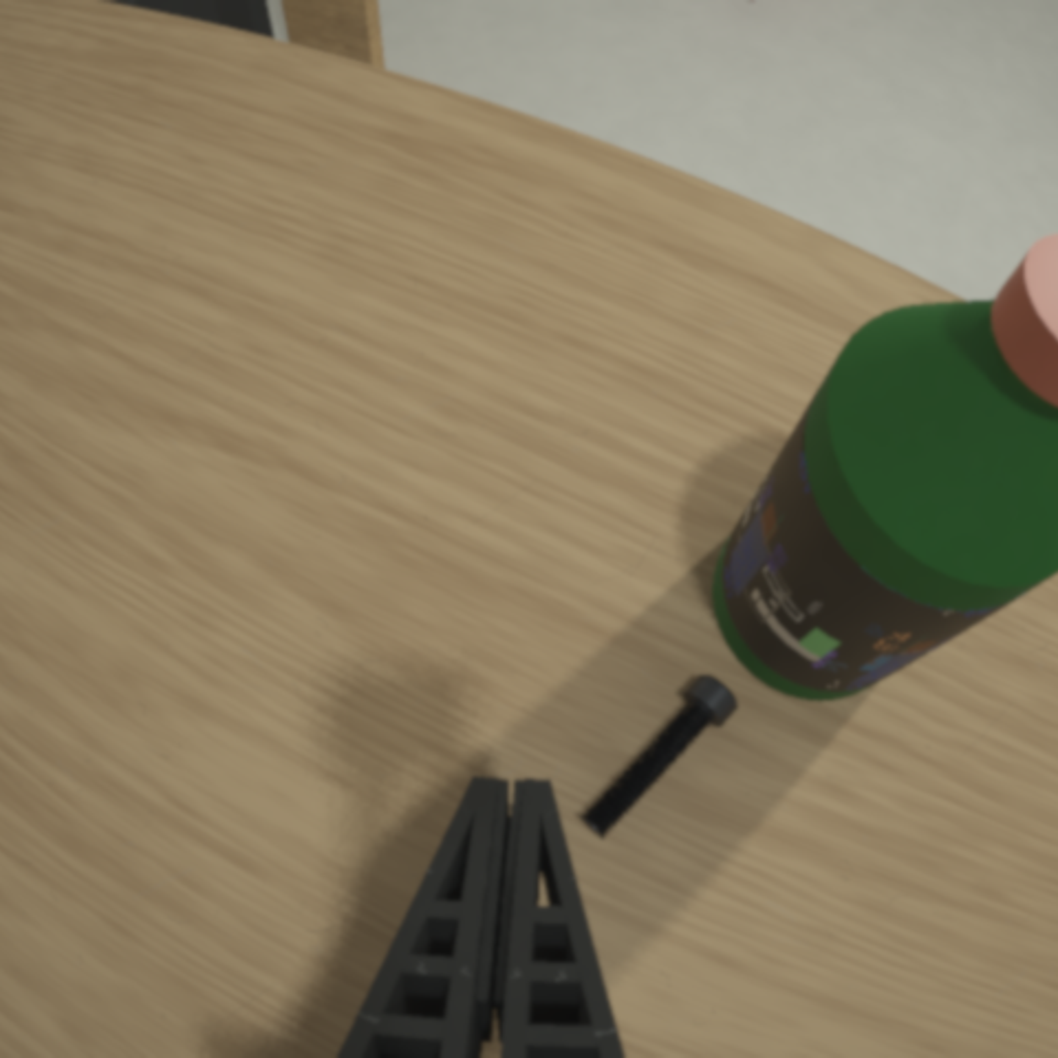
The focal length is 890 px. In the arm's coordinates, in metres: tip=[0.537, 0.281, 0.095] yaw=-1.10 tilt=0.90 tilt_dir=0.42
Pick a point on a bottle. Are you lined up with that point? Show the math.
Bottle: at (935, 472)
Spot straight below the gripper: (513, 832)
Offset right in the image ≈ 0.076 m
Offset up in the image ≈ 0.060 m
Image right, in the arm's axes = (cos(yaw), sin(yaw)) = (cos(-1.10), sin(-1.10)) = (0.454, -0.891)
Image up, in the arm's axes = (-sin(yaw), cos(yaw)) = (0.891, 0.454)
Move = offset right × image right + offset up × image up = 0.076 × (0.454, -0.891) + 0.060 × (0.891, 0.454) = (0.088, -0.040) m
New position = tip + move = (0.537, 0.281) + (0.088, -0.040) = (0.625, 0.241) m
Distance to move = √(0.088² + (-0.040)²) = 0.097 m
Lined up (within 0.02 m)? 0.097 ≥ 0.02, so no
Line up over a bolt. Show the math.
Bolt: at (662, 752)
Spot straight below the gripper: (513, 832)
Offset right in the image ≈ 0.041 m
Offset up in the image ≈ 0.024 m
Image right, in the arm's axes = (cos(yaw), sin(yaw)) = (cos(-1.10), sin(-1.10)) = (0.454, -0.891)
Image up, in the arm's axes = (-sin(yaw), cos(yaw)) = (0.891, 0.454)
Move = offset right × image right + offset up × image up = 0.041 × (0.454, -0.891) + 0.024 × (0.891, 0.454) = (0.040, -0.026) m
New position = tip + move = (0.537, 0.281) + (0.040, -0.026) = (0.577, 0.255) m
Distance to move = √(0.040² + (-0.026)²) = 0.048 m
Lined up to begin with (within 0.02 m)? 0.048 ≥ 0.02, so no
